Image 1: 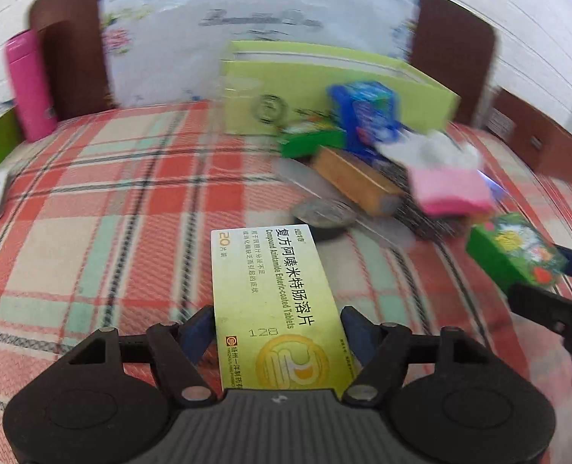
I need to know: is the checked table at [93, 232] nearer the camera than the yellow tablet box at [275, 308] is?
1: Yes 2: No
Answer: 2: No
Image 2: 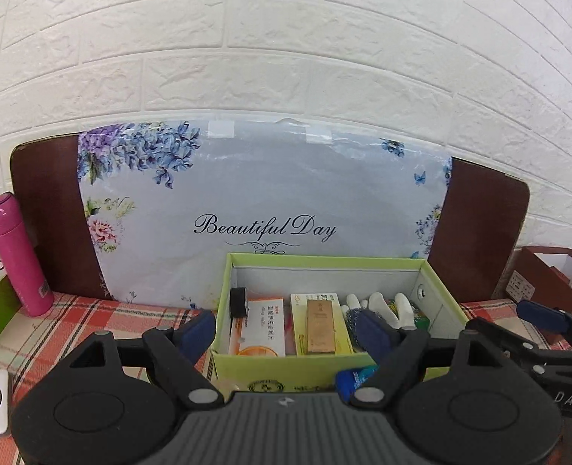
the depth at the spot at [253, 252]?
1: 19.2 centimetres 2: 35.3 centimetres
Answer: 2: 35.3 centimetres
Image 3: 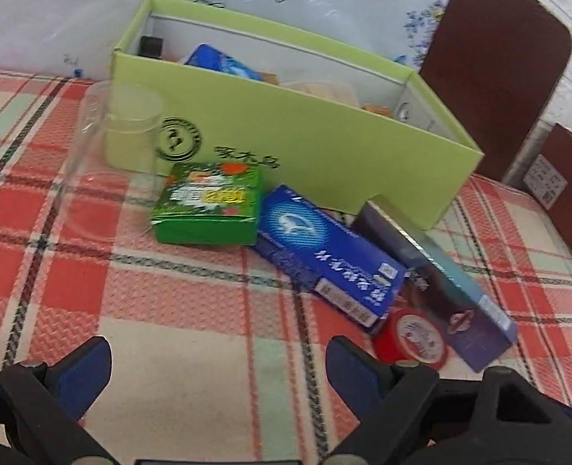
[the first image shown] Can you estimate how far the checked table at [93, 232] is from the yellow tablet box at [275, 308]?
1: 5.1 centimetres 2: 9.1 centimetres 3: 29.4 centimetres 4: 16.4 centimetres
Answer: 4: 16.4 centimetres
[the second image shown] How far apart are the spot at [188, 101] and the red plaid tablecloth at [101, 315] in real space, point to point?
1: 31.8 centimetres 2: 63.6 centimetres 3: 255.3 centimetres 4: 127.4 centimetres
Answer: 1: 31.8 centimetres
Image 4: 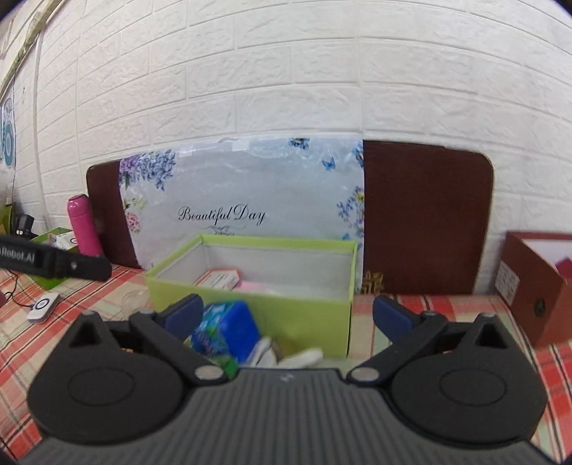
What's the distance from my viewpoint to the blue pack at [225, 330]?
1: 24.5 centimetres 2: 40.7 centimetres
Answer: 1: 24.5 centimetres
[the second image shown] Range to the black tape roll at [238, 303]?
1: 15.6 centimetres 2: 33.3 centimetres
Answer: 2: 33.3 centimetres
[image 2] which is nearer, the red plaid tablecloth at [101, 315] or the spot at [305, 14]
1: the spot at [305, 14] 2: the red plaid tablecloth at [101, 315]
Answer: 1: the spot at [305, 14]
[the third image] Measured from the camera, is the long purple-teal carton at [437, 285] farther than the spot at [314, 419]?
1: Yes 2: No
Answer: 1: Yes
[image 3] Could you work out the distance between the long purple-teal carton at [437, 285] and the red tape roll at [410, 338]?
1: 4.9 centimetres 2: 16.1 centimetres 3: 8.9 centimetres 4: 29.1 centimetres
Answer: 1: 4.9 centimetres
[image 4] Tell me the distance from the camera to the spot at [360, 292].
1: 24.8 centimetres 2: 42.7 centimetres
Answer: 2: 42.7 centimetres
